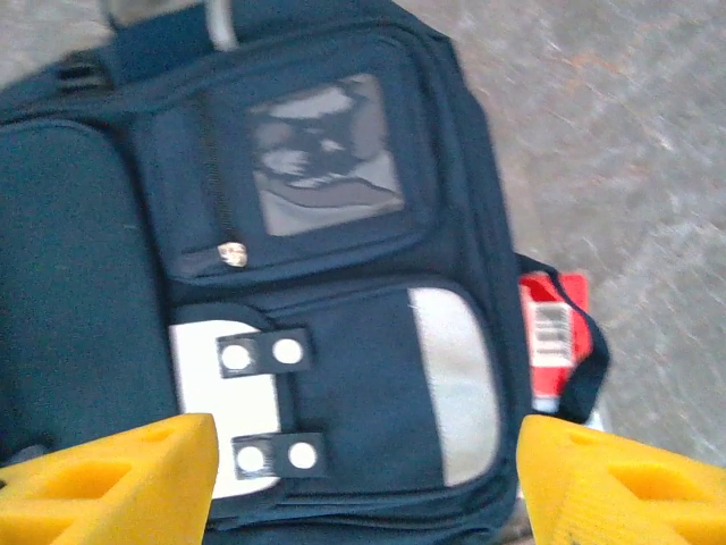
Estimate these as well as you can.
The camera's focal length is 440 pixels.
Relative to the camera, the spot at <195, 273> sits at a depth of 26 cm.
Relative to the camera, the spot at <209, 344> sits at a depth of 26 cm.
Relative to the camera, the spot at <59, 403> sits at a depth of 25 cm.
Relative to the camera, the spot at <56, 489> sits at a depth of 7 cm.
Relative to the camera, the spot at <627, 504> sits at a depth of 6 cm.
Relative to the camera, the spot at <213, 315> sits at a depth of 25 cm.
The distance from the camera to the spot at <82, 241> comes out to 25 cm.
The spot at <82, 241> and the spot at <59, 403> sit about 9 cm from each other.
